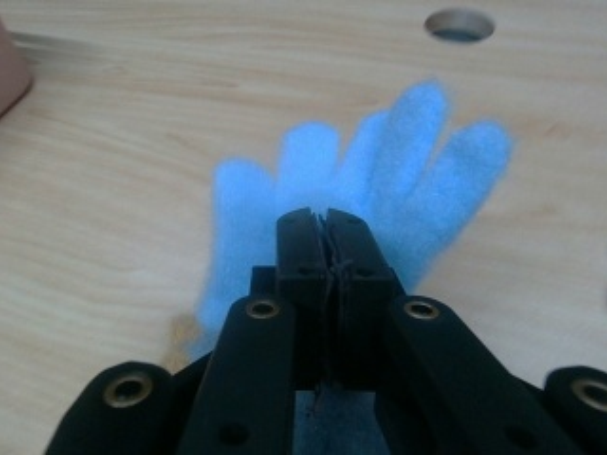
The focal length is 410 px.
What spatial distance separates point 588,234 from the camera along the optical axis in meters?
0.205

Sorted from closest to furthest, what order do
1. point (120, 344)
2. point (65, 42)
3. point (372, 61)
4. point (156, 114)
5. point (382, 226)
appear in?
point (382, 226), point (120, 344), point (156, 114), point (372, 61), point (65, 42)

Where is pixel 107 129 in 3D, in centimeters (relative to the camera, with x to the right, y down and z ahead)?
(-13.2, -6.6, 26.8)

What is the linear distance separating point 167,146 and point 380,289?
21.3cm

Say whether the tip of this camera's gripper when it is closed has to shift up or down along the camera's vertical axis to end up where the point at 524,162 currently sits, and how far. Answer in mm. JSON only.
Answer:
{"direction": "up", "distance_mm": 42}

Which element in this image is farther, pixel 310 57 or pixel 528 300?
pixel 310 57

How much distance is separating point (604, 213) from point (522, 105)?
85 mm

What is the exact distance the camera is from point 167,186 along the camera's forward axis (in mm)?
236

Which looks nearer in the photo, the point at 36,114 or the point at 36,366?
the point at 36,366

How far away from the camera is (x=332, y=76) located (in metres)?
0.289

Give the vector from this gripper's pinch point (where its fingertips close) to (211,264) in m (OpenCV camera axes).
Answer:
(-0.048, 0.012, 0.092)

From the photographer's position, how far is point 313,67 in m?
0.296

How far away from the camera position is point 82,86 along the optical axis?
0.299 metres

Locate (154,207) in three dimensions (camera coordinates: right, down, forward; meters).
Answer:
(-0.084, -0.011, 0.227)

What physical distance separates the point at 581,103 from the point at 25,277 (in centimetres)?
33.2

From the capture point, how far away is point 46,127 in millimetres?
273

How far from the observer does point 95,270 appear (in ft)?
0.672

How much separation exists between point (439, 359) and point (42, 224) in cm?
23.4

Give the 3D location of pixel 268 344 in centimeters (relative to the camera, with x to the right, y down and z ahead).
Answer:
(-0.6, 1.8, 6.4)

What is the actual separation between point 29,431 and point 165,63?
258 millimetres

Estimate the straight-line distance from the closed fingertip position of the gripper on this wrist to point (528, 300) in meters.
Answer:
0.125

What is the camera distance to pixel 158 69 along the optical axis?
12.05 inches

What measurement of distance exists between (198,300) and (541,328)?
0.151 m

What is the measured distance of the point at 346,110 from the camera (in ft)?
0.875

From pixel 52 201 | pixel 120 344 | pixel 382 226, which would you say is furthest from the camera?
pixel 52 201

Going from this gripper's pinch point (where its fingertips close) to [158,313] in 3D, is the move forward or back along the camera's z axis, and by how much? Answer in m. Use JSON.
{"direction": "forward", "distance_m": 0.077}

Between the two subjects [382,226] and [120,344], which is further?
[120,344]
